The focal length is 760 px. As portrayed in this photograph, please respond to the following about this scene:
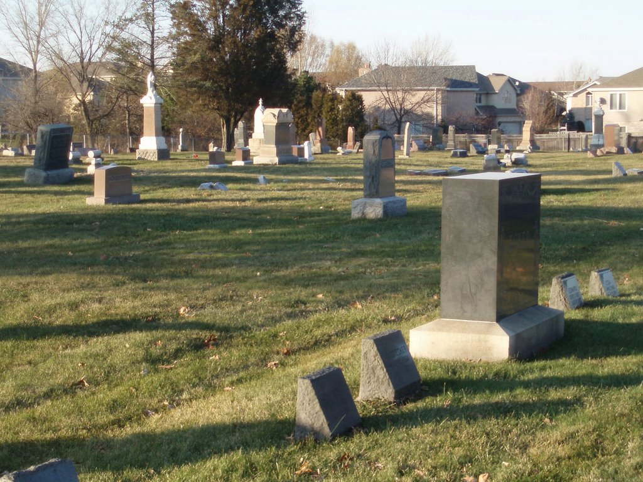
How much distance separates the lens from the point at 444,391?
5.19 metres

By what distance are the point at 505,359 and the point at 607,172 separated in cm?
2217

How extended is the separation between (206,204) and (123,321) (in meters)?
9.35

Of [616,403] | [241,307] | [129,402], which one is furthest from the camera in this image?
[241,307]

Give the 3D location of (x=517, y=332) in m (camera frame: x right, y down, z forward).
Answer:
(1.51, 0.70, 5.89)

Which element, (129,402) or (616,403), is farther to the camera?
(129,402)

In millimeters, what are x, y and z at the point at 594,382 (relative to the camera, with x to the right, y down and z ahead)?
(1872, 972, 5246)

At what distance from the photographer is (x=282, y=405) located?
5234mm

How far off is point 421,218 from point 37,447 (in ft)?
36.5

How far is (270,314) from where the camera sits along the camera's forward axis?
834cm

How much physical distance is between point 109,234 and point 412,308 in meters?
7.34

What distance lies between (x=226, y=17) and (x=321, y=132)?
9.46 meters

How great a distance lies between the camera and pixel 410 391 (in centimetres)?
514

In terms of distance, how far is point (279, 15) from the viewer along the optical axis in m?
46.4

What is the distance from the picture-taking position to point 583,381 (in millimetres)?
5262

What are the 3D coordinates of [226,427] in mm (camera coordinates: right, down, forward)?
(-613, 1208, 4961)

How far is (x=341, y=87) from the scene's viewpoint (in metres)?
69.0

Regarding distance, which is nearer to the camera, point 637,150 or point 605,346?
point 605,346

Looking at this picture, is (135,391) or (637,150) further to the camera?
(637,150)

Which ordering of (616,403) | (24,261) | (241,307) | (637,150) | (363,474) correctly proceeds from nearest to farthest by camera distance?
(363,474)
(616,403)
(241,307)
(24,261)
(637,150)

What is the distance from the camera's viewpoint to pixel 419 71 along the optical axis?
218ft

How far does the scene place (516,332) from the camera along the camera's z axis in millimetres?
5887

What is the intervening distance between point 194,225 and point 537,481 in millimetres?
11478
